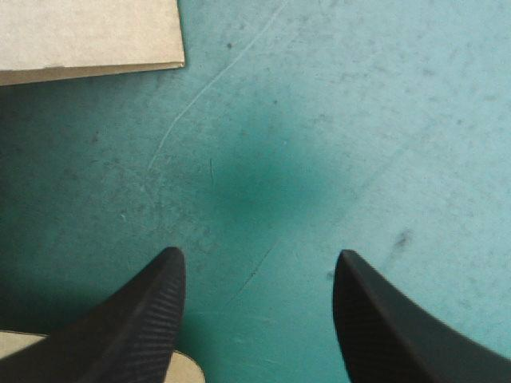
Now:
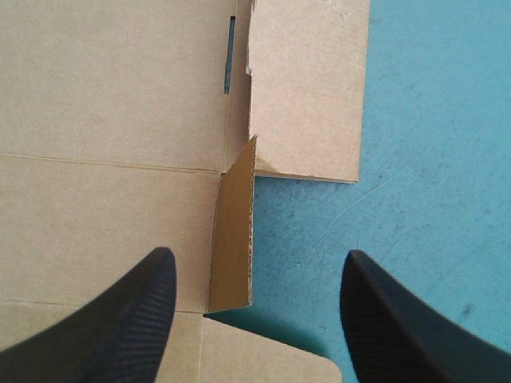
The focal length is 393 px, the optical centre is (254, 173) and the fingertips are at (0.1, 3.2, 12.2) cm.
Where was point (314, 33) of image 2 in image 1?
out of view
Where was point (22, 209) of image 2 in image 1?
out of view
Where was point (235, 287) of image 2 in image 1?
out of view
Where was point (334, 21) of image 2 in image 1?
out of view
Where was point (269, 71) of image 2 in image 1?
out of view
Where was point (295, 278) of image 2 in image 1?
[122, 234]
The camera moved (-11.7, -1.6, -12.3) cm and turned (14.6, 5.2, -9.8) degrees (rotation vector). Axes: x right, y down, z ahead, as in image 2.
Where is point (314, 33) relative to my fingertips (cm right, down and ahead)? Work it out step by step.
Same point in image 1: out of view, so can't triangulate
Depth by eye ≈ 27.6 cm
Right of the camera = (x - centre x) · depth / focal length = (314 - 254) · 27.6 / 393 = 4.2 cm
Down from the camera = (y - centre y) · depth / focal length = (33 - 173) · 27.6 / 393 = -9.8 cm
Offset = (right, down, depth) - fingertips = (4.2, -9.8, 27.6) - (0.1, 3.2, 12.2) = (4.1, -13.0, 15.4) cm
Would closing now pinch that exact spot? no
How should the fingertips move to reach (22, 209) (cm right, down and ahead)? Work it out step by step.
Same point in image 1: out of view, so can't triangulate
Depth by eye ≈ 28.3 cm
Right of the camera ≈ -16.5 cm
Down from the camera ≈ 2.6 cm
Offset = (right, down, depth) - fingertips = (-16.5, 2.6, 28.3) - (0.1, 3.2, 12.2) = (-16.6, -0.6, 16.1) cm
Would closing now pinch that exact spot? no
